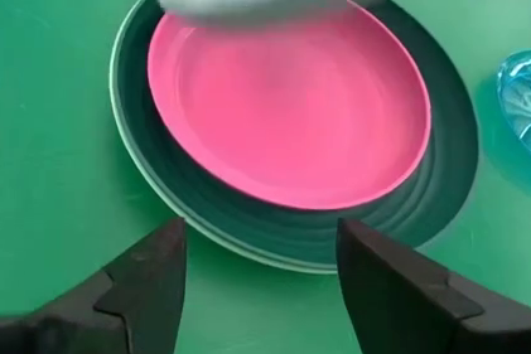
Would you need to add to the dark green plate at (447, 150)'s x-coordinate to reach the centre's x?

no

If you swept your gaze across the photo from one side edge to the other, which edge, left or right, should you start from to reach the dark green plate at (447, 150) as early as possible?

right

